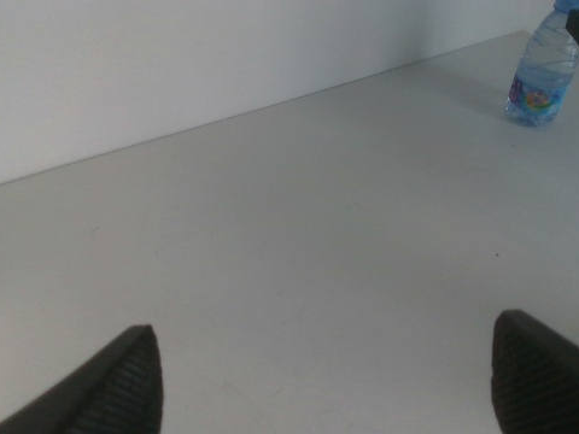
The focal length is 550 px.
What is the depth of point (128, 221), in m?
0.579
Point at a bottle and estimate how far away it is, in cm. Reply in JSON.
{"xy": [549, 58], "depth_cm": 63.7}
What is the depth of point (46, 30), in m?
0.536
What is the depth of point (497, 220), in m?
0.588
